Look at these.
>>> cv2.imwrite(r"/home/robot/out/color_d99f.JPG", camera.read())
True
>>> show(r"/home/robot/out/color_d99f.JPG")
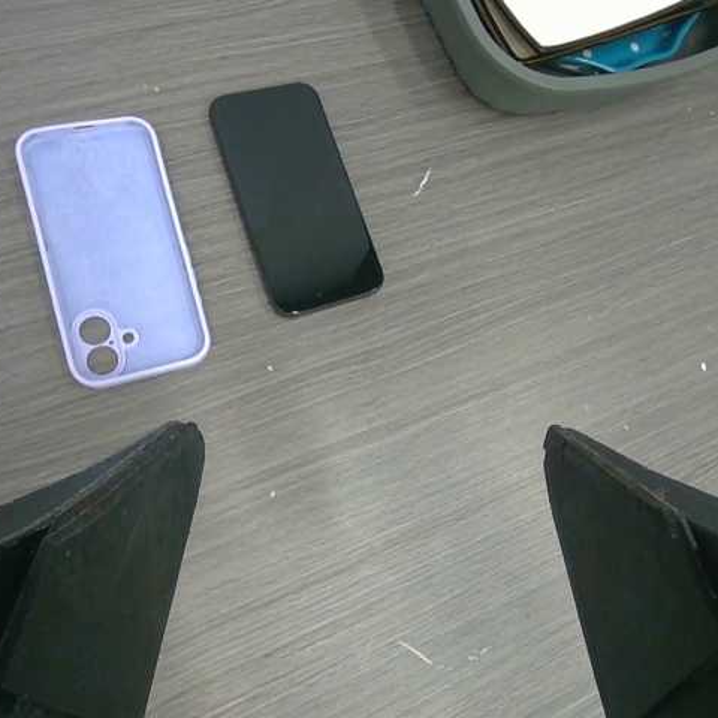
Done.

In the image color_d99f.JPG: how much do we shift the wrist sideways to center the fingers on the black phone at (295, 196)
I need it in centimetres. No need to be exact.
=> 5 centimetres left
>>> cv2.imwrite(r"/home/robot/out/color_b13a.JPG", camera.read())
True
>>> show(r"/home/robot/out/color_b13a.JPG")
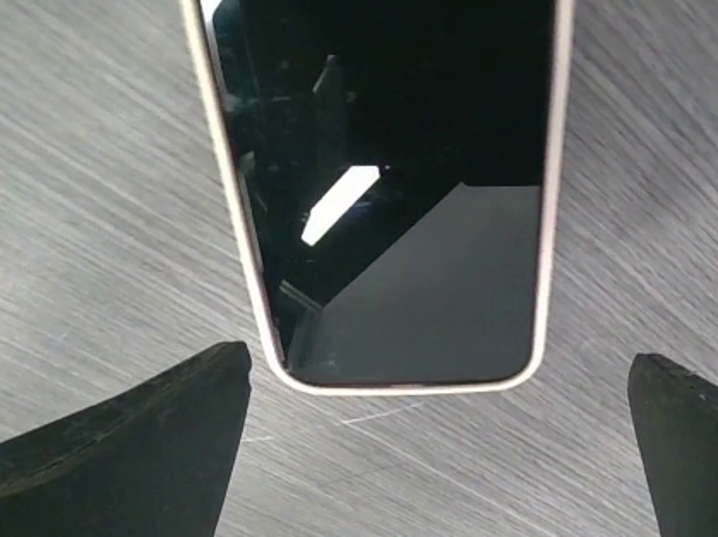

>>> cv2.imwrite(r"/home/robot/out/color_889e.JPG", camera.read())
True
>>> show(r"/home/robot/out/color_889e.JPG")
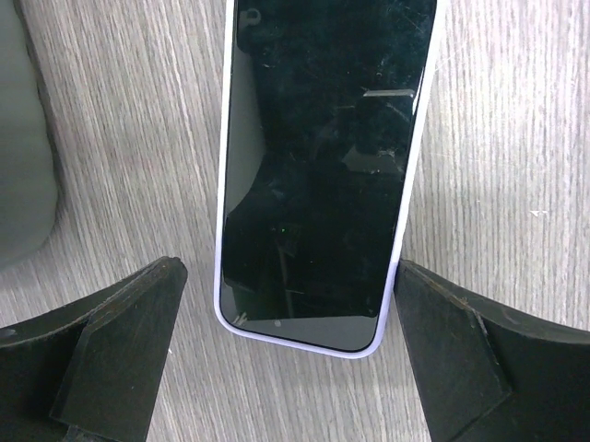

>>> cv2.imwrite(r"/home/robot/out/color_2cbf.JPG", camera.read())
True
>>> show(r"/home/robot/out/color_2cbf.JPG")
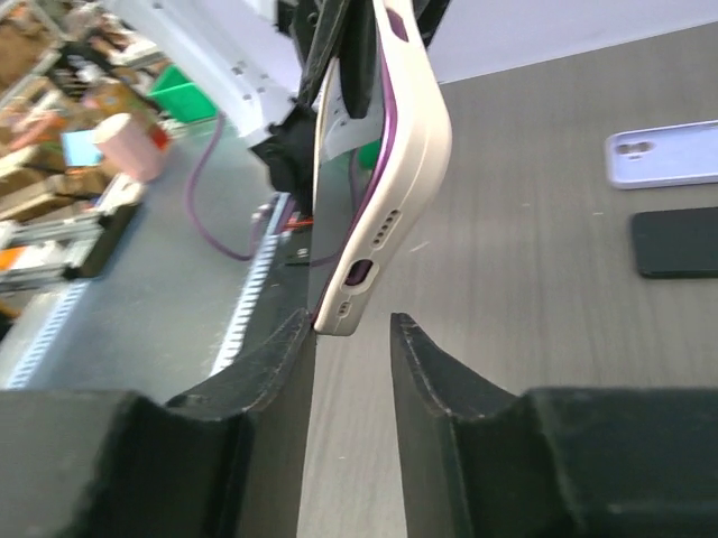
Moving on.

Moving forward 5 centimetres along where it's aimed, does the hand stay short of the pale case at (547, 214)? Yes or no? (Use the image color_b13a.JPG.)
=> no
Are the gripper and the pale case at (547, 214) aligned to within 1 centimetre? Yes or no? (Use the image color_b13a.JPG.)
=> no
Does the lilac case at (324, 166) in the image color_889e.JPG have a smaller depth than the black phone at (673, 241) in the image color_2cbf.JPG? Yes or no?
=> yes
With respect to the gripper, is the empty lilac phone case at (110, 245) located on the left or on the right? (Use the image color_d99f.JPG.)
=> left
